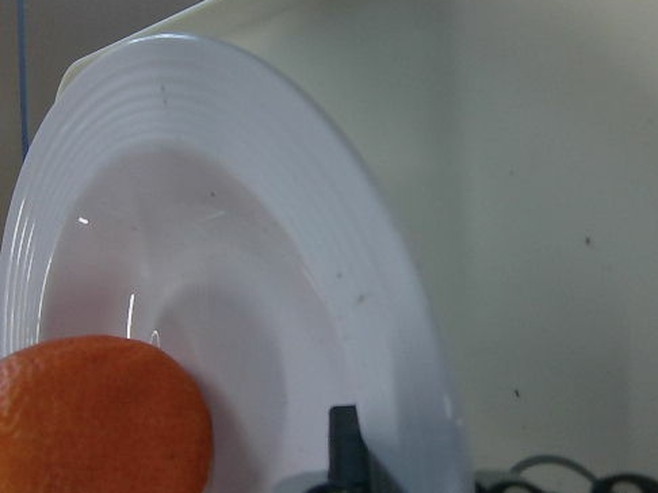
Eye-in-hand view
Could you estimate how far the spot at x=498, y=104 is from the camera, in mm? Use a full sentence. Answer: The camera is separated from the spot at x=498, y=104 by 174 mm.
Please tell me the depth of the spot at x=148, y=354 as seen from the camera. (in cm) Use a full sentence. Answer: In camera coordinates, the spot at x=148, y=354 has a depth of 20.4 cm.
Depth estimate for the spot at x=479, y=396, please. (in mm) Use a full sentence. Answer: Measured from the camera, the spot at x=479, y=396 is 184 mm away.
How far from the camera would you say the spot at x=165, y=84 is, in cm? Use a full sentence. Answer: From the viewpoint of this photo, the spot at x=165, y=84 is 16.7 cm away.
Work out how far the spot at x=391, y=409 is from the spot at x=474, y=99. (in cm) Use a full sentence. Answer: The real-world distance between the spot at x=391, y=409 and the spot at x=474, y=99 is approximately 9.8 cm.
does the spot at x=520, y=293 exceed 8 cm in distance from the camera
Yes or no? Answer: Yes.
